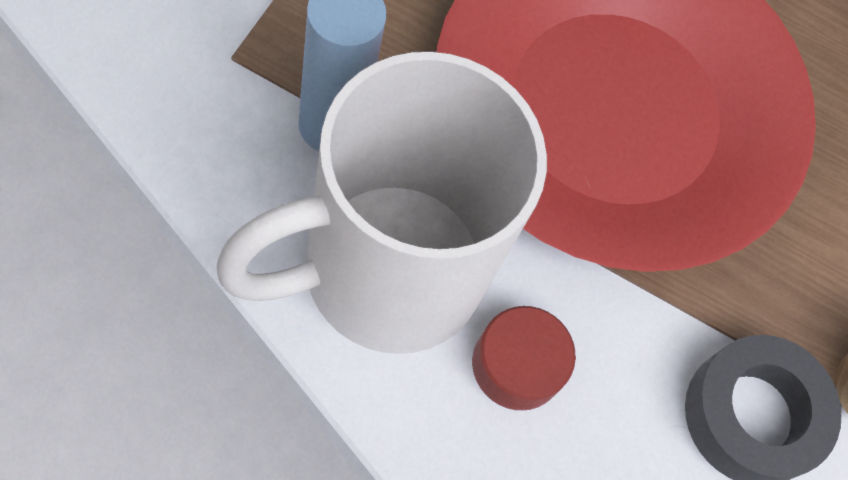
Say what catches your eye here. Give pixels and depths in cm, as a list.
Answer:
- cylinder [523, 358]: 43.0 cm
- plate [651, 120]: 49.2 cm

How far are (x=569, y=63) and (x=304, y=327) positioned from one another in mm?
166

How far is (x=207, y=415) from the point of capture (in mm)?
1282

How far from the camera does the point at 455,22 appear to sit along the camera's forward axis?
18.83 inches

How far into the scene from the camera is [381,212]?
461 millimetres

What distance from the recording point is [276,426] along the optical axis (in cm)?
128.9

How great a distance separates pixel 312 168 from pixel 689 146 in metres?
0.162

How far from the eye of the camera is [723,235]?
1.513ft

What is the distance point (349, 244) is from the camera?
0.364 m

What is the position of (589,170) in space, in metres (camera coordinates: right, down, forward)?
(0.070, -0.029, 0.479)

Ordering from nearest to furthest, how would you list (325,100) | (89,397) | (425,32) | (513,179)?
(513,179), (325,100), (425,32), (89,397)

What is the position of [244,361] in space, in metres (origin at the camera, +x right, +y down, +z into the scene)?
(-0.207, 0.140, 1.311)

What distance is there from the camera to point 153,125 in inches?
18.35

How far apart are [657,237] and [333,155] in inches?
5.75

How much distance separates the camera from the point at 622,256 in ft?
1.476

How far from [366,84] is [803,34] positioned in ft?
0.828

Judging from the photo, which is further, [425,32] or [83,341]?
[83,341]

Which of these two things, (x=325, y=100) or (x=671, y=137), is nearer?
(x=325, y=100)
